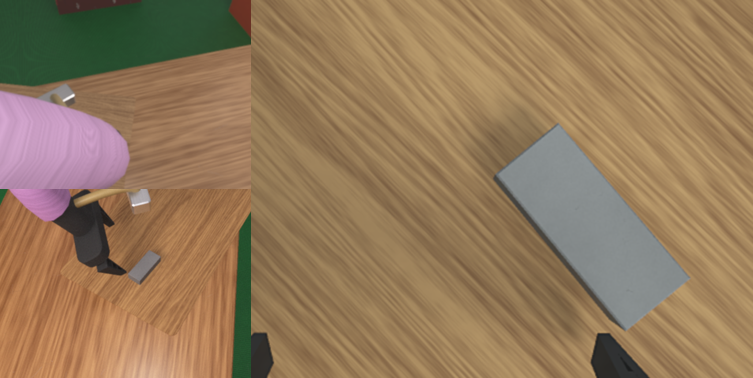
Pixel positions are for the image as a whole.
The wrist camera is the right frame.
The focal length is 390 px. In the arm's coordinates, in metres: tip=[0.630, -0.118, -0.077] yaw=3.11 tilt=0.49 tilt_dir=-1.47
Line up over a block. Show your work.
Block: pixel (591, 228)
Where the gripper would land: (437, 335)
Error right in the picture ≈ 0.052 m
Error up in the picture ≈ 0.041 m
Picture right, in the arm's axes = (cos(yaw), sin(yaw)) = (cos(3.11), sin(3.11)) = (-1.000, 0.032)
Picture up, in the arm's axes = (-sin(yaw), cos(yaw)) = (-0.032, -1.000)
Move = error right × picture right + error up × picture up = 0.052 × (-1.000, 0.032) + 0.041 × (-0.032, -1.000) = (-0.053, -0.039) m
Goal = tip + move = (0.630, -0.118) + (-0.053, -0.039) = (0.577, -0.157) m
Distance to move = √((-0.053)² + (-0.039)²) = 0.066 m
Lined up before the move (within 0.02 m)? 0.066 ≥ 0.02, so no
